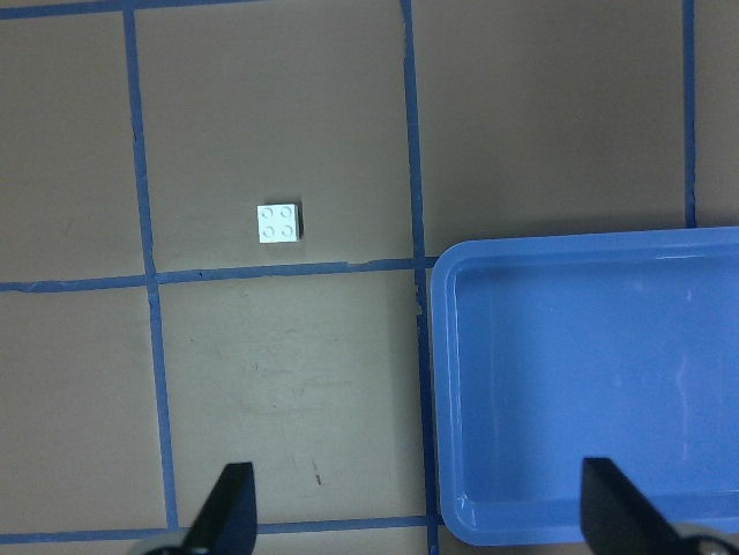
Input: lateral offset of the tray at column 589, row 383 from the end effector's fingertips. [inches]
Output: right by 7.1
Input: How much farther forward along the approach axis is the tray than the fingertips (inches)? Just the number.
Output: 12.5
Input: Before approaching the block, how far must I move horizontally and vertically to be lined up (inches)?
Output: left by 3.8, then up by 2.8
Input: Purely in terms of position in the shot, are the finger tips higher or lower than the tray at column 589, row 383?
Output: lower
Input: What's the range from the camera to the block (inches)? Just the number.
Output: 18.7
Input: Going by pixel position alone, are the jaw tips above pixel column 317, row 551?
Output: yes
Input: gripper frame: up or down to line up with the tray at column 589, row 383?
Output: down
